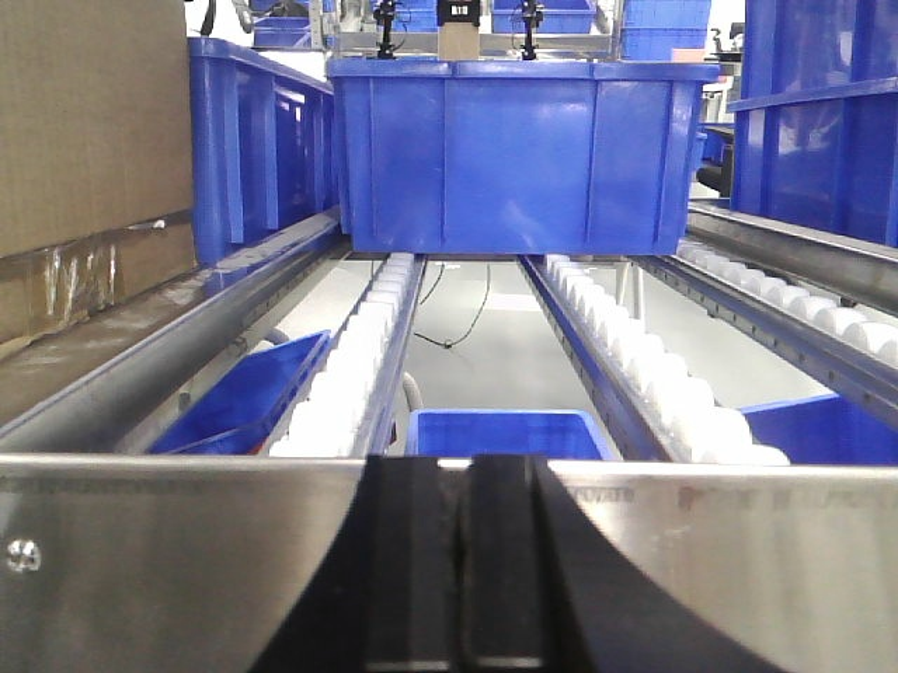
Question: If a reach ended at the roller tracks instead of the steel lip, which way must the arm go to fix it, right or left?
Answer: Left.

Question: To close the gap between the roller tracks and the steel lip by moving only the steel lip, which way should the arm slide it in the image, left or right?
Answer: Right.

